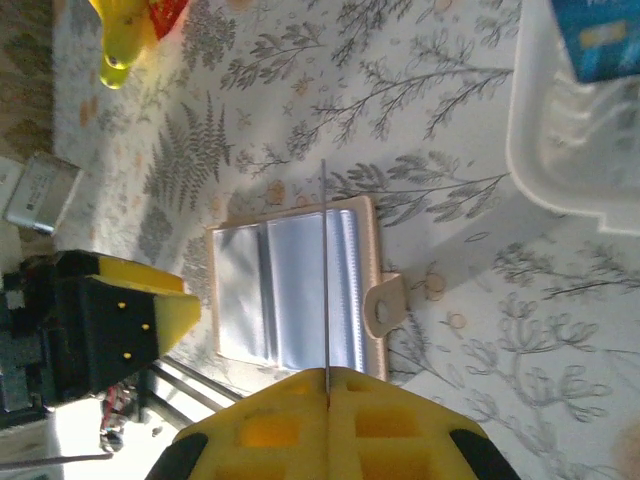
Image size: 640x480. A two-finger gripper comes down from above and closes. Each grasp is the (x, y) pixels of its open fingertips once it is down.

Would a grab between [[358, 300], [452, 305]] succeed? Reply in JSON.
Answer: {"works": true}

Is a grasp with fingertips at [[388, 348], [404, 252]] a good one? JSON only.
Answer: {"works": true}

